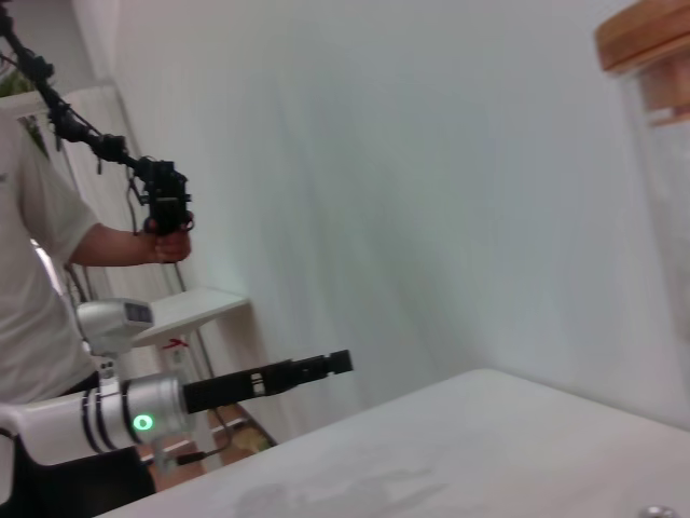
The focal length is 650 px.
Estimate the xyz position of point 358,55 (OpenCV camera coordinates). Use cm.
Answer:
(1.0, -31.8, 101.6)

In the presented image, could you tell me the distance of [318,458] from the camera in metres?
0.823

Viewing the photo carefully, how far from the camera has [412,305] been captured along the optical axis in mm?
1090

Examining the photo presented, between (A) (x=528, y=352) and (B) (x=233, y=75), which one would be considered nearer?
(A) (x=528, y=352)

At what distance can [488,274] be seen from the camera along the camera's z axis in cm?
87.7

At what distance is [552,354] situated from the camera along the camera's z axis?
80.9cm

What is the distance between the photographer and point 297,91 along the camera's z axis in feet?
4.117

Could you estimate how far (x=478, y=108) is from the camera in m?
0.800

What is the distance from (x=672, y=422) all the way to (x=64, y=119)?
1.082 meters

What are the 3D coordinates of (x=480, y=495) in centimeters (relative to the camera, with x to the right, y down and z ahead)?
(12.7, 23.4, 65.5)

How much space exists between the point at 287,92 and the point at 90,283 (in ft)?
6.426

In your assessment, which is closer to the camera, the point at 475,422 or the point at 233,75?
the point at 475,422

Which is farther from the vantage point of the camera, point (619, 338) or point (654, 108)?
point (619, 338)

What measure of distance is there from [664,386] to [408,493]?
0.286 meters

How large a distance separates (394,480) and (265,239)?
104.1 cm

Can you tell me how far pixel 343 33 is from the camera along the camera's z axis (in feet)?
3.404

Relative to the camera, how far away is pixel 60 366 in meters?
1.179
